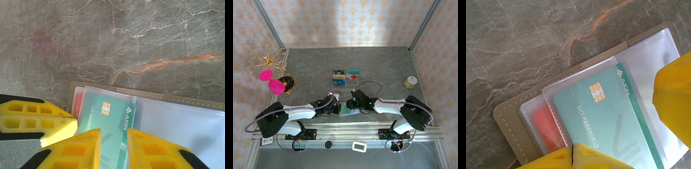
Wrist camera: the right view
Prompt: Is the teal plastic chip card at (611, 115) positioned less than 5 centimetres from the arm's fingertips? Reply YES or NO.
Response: YES

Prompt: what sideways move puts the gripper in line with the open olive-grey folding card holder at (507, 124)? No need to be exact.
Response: 4 centimetres left or so.

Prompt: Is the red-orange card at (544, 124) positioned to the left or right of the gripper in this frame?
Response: From what I can see, left.

